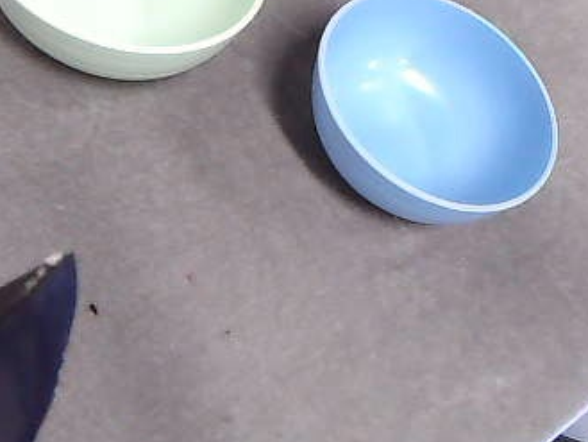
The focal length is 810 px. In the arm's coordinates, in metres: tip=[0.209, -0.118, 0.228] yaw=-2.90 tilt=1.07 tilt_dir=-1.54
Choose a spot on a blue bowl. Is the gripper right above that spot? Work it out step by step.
Blue bowl: at (436, 122)
Spot straight below the gripper: below the picture
Error right in the picture ≈ 0.135 m
Error up in the picture ≈ 0.226 m
Picture right, in the arm's axes = (cos(yaw), sin(yaw)) = (cos(-2.90), sin(-2.90)) = (-0.971, -0.239)
Picture up, in the arm's axes = (-sin(yaw), cos(yaw)) = (0.239, -0.971)
Move = error right × picture right + error up × picture up = 0.135 × (-0.971, -0.239) + 0.226 × (0.239, -0.971) = (-0.077, -0.252) m
New position = tip + move = (0.209, -0.118) + (-0.077, -0.252) = (0.132, -0.370) m
Distance to move = √((-0.077)² + (-0.252)²) = 0.264 m
Lined up (within 0.02 m)? 0.264 ≥ 0.02, so no
